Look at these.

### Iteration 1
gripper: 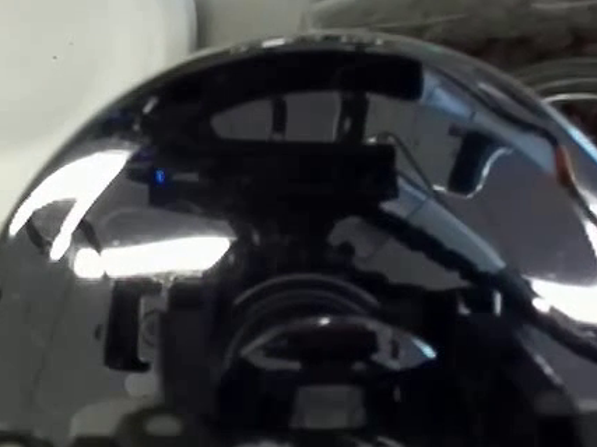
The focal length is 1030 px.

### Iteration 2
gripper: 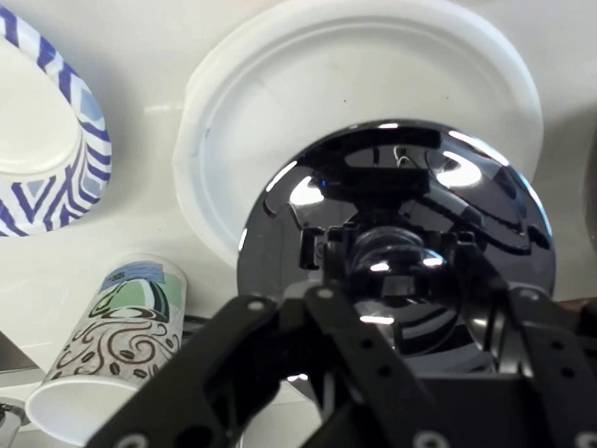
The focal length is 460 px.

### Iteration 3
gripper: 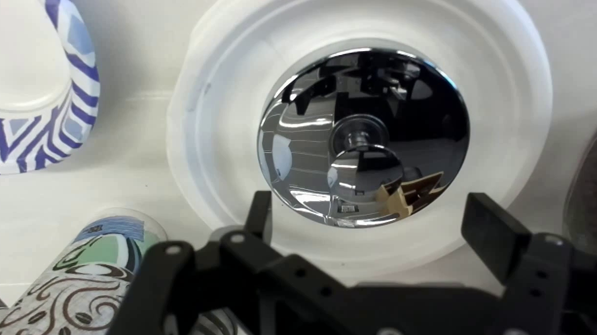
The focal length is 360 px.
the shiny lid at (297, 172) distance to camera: 8.2 in.
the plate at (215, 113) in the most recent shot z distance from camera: 8.3 in.
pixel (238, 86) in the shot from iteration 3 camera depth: 8.1 in.
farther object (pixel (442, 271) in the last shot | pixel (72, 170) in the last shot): Pixel (442, 271) in the last shot.
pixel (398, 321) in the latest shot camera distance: 2.9 in.
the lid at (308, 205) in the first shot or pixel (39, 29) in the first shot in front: The lid at (308, 205) in the first shot.
